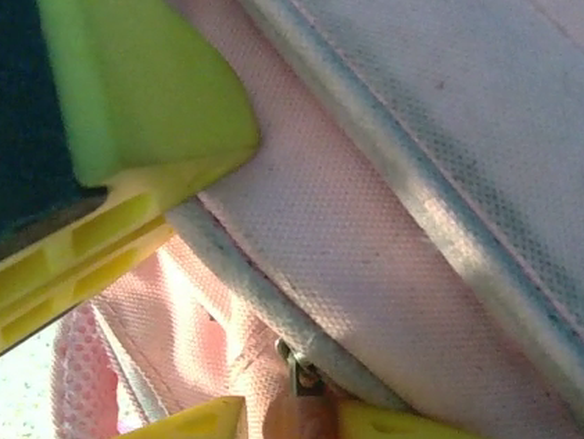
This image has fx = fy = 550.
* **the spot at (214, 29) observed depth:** 0.083 m
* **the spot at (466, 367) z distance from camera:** 0.075 m
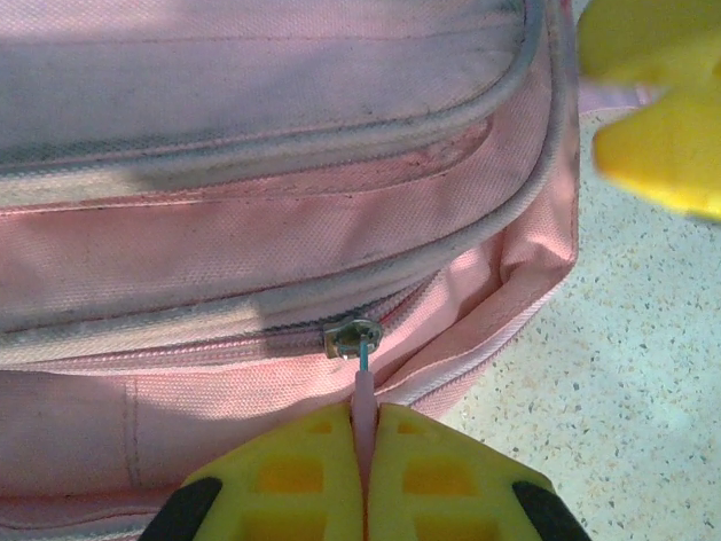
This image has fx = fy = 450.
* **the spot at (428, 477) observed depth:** 0.070 m
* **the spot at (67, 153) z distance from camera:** 0.093 m
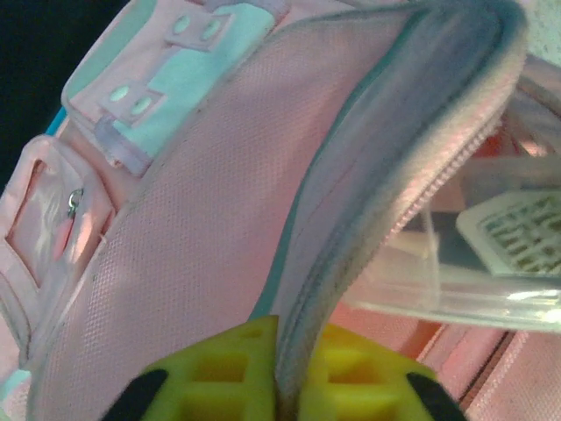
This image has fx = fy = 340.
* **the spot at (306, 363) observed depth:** 0.064 m
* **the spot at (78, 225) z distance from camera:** 0.182 m
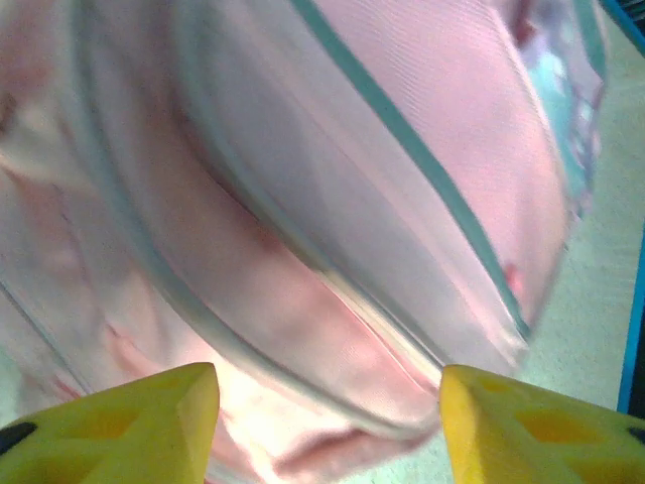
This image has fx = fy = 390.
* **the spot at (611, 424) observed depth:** 0.064 m
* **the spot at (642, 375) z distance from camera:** 0.594 m
